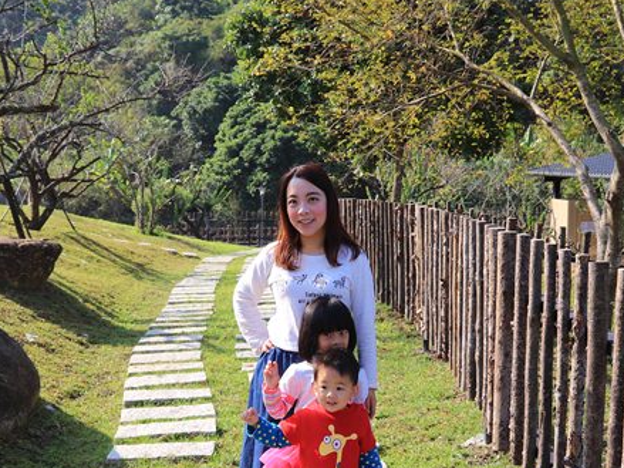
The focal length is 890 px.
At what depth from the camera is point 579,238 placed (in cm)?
1825

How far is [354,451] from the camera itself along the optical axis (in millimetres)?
3262

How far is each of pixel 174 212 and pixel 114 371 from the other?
25049 millimetres

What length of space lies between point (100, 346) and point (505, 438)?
5445mm

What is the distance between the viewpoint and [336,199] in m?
3.51

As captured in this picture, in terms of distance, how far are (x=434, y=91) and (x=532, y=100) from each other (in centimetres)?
87

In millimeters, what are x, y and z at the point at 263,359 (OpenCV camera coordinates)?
(-188, 492, 3483)

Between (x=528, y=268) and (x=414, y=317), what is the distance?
5.05 metres

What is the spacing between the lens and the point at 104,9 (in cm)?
1695

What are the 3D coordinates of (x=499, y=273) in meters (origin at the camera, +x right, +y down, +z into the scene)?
(1.08, 0.23, 5.10)

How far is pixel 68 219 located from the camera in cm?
1891

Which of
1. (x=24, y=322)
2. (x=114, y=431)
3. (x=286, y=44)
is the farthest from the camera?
(x=286, y=44)

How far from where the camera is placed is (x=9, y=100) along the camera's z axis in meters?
15.8

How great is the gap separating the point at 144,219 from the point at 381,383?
2055 centimetres

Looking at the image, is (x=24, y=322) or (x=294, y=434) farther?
(x=24, y=322)

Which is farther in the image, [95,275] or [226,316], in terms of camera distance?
[95,275]

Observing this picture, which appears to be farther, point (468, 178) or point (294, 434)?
point (468, 178)

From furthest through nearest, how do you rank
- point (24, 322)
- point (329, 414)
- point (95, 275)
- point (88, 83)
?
point (88, 83), point (95, 275), point (24, 322), point (329, 414)

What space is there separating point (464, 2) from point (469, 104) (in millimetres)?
1668

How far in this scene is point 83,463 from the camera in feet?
18.1

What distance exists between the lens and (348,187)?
1016 inches

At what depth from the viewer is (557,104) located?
9.46 metres

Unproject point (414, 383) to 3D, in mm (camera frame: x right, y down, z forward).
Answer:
(835, 1218, 7183)
